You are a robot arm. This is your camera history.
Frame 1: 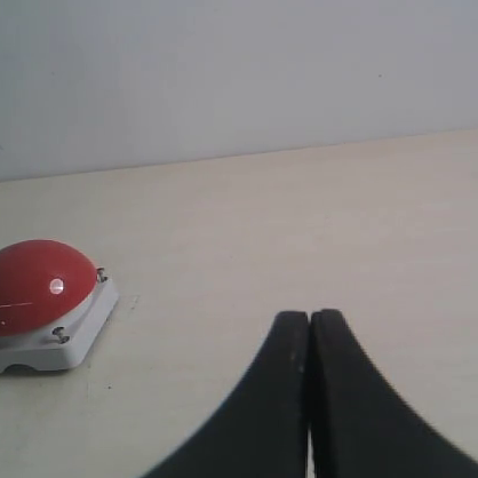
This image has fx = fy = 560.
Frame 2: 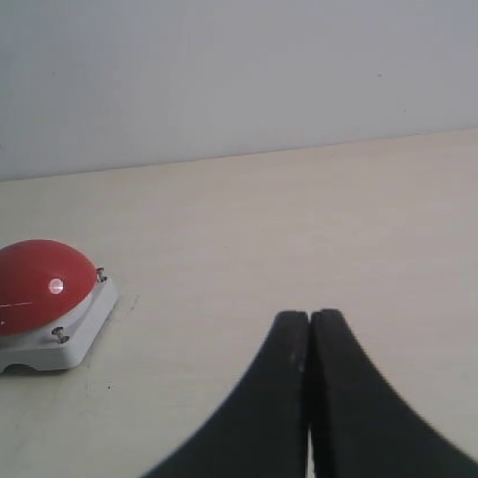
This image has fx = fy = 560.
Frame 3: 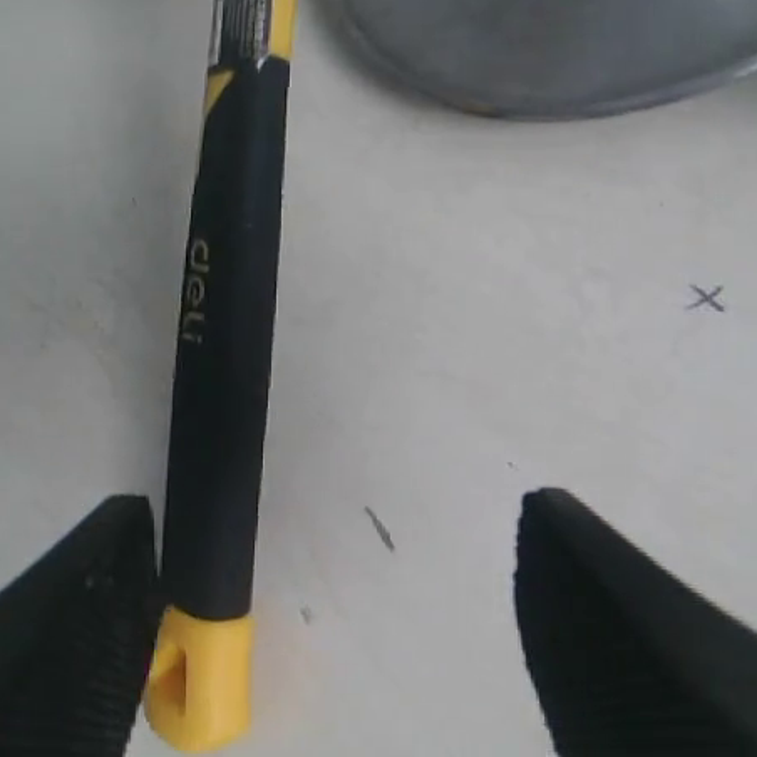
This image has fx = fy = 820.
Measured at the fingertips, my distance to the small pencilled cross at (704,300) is 13.7 centimeters.
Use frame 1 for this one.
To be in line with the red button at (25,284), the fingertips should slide 18.8 centimeters to the left.
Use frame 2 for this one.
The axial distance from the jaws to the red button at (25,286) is 24.2 centimeters.
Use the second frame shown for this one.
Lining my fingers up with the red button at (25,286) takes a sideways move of 18.8 centimeters to the left.
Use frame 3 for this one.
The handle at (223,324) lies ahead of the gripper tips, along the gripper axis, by 9.8 centimeters.
